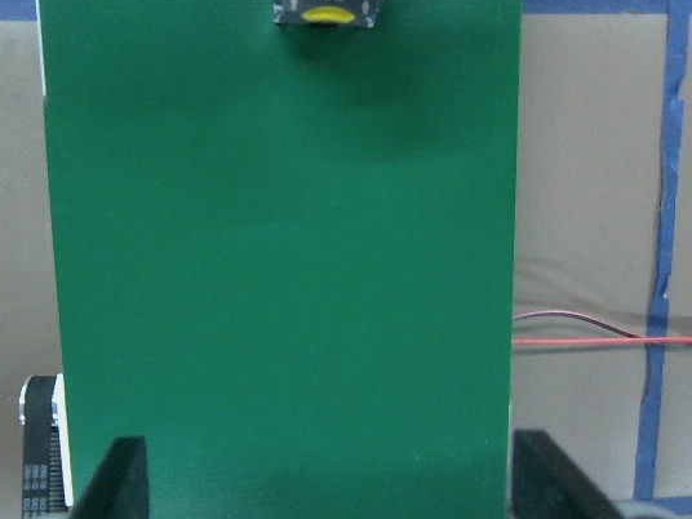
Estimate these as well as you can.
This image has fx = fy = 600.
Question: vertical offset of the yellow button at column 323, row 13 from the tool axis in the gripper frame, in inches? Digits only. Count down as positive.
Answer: -4.6

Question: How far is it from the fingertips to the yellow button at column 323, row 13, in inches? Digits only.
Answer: 4.6

